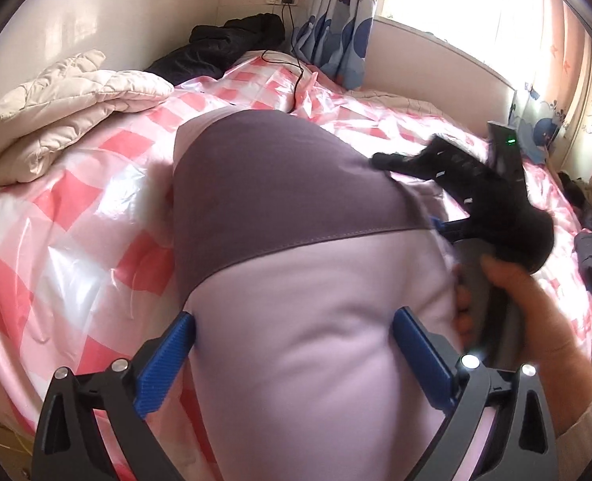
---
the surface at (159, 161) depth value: 22.4 cm
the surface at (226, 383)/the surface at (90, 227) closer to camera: The surface at (226, 383)
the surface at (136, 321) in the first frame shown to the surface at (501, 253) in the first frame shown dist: 24.3 cm
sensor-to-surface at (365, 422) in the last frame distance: 7.0 cm
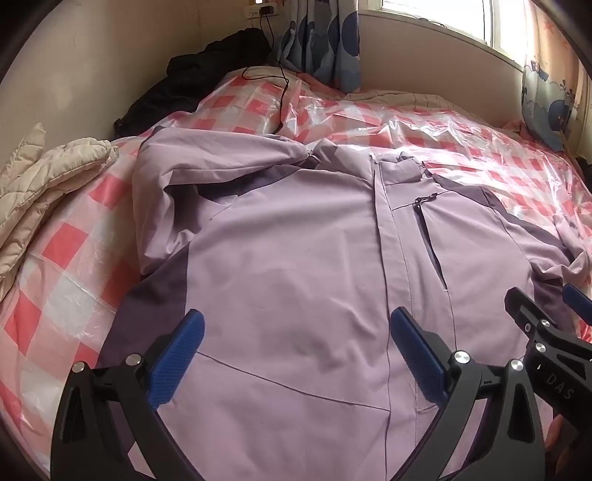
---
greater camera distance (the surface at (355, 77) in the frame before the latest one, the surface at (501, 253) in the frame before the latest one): The surface at (355, 77) in the frame before the latest one
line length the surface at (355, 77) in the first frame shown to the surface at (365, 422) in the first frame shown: 106.0 cm
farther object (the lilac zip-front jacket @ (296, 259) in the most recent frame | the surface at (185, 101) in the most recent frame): The surface at (185, 101) in the most recent frame
